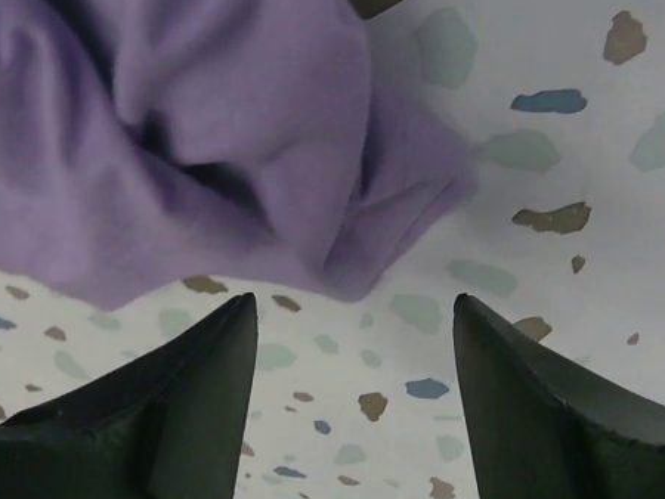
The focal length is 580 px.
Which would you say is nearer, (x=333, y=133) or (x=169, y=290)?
(x=333, y=133)

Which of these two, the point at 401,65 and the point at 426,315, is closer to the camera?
the point at 401,65

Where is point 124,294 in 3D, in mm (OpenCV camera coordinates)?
(-66, 14, 188)

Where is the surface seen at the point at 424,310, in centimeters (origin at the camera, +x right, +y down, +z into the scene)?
(2.9, 2.0, 18.5)

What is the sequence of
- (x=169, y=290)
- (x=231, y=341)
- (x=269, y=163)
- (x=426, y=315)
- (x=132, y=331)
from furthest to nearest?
(x=132, y=331) > (x=169, y=290) > (x=426, y=315) > (x=269, y=163) > (x=231, y=341)

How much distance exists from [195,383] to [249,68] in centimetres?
6.2

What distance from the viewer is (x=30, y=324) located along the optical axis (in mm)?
251

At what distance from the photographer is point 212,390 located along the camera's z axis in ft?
0.34

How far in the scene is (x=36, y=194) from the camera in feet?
0.53

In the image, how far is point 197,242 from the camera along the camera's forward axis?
0.511 ft

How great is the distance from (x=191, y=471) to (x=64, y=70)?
88mm

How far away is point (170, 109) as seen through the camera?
134 mm

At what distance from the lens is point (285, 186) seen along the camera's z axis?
0.14m

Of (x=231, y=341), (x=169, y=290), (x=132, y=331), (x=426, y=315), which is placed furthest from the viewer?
(x=132, y=331)

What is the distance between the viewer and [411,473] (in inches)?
9.92

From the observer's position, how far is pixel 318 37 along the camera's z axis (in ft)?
0.35

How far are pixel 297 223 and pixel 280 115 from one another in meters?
0.04

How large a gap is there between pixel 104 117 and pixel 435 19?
77 millimetres

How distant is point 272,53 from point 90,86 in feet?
0.15

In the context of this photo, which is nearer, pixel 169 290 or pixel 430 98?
pixel 430 98

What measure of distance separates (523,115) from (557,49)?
17mm

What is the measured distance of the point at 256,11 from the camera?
10.7 centimetres

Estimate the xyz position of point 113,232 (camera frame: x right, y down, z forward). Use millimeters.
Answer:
(-58, -5, 157)
